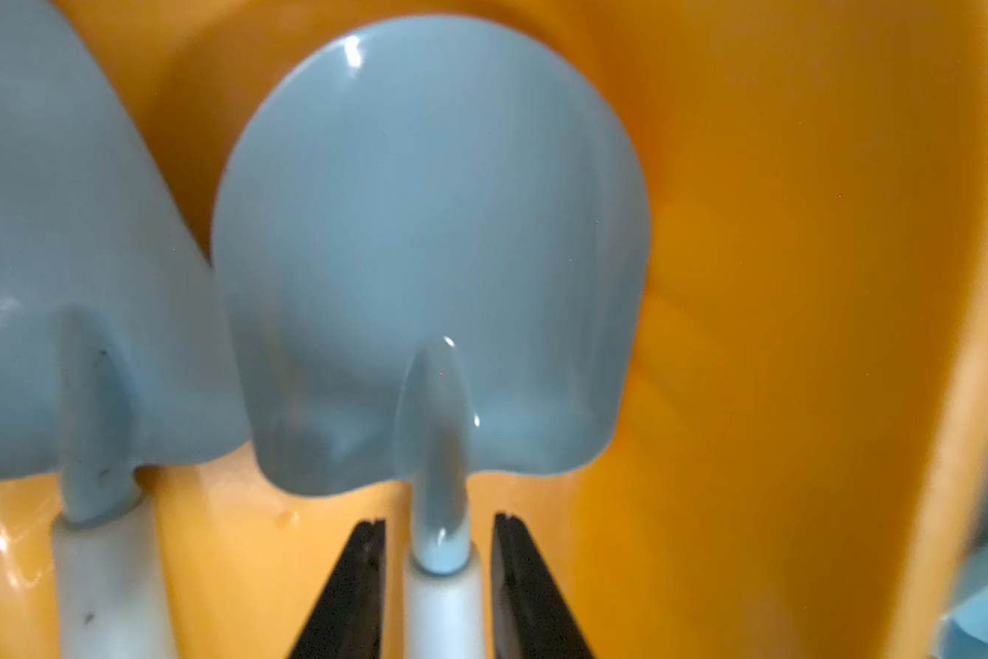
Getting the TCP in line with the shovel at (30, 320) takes 7.2 cm left and 3.9 cm up.
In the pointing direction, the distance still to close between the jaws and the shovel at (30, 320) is 1.2 cm.
